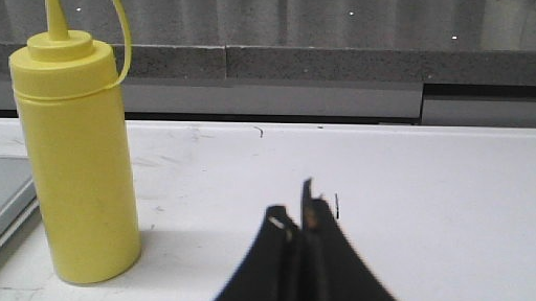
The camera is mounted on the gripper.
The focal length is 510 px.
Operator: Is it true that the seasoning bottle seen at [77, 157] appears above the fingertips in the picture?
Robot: Yes
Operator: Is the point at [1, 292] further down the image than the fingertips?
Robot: Yes
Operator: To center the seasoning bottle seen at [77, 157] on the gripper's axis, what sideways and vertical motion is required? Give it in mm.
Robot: Left by 137 mm, down by 76 mm
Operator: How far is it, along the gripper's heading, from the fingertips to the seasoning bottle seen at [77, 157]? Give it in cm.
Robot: 19.4 cm
